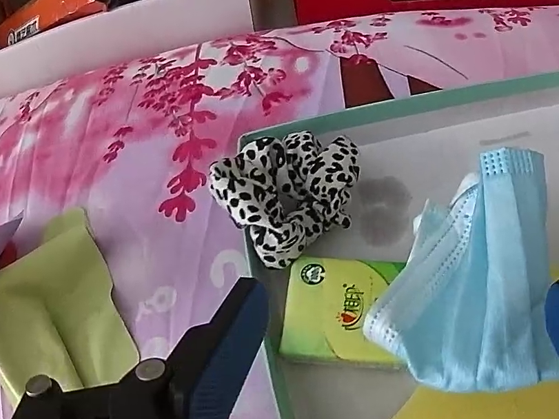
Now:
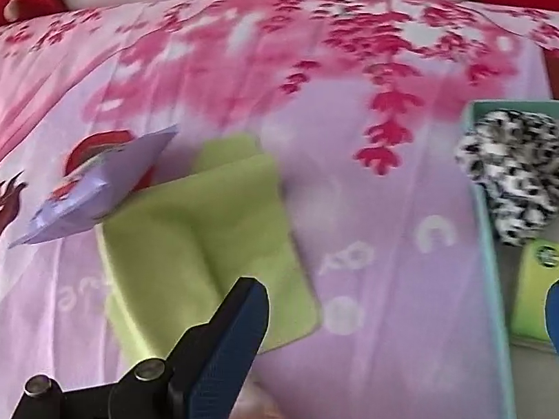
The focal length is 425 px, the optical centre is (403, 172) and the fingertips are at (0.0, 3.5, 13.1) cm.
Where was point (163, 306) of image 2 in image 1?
[27, 369]
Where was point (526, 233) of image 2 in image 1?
[281, 256]
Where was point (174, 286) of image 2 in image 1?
[32, 351]
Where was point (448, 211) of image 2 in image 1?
[238, 244]
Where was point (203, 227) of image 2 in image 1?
[49, 295]
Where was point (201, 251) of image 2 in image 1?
[50, 317]
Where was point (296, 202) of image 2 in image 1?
[116, 260]
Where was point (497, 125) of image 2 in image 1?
[246, 156]
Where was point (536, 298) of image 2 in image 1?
[303, 316]
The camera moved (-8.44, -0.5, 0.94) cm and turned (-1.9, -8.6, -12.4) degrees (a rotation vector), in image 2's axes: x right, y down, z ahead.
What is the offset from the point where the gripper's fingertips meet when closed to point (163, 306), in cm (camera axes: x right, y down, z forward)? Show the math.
Match in image 1: (27, 369)
Lens distortion: too large to triangulate
Depth by eye: about 15.9 cm
Right of the camera: about -10.6 cm
Down from the camera: about 5.9 cm
From the fingertips = (right, down, depth) - fingertips = (-10.6, 5.9, 15.9) - (0.0, 3.5, 13.1) = (-10.6, 2.4, 2.8) cm
Would closing now pinch that exact spot? no
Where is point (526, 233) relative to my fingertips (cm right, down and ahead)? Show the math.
Match in image 1: (281, 256)
Lens distortion: small
Without the rotation = (281, 256) rotated by (1.9, 8.6, 12.4) degrees = (335, 219)
Disparity in x = 335 - 526 = -191 px
Pixels from centre = 335 - 403 = -68 px
Depth = (focal length * move right - pixels from centre * move ahead) / disparity = (425 * (-8.44) - (-68) * 0.94) / (-191) = (-3587 - (-63.92)) / (-191) = -3523.08 / (-191) = 18.4 cm
Right of the camera: about 5.6 cm
Down from the camera: about 2.8 cm
From the fingertips = (right, down, depth) - fingertips = (5.6, 2.8, 18.4) - (0.0, 3.5, 13.1) = (5.6, -0.7, 5.3) cm
Would closing now pinch that exact spot? no
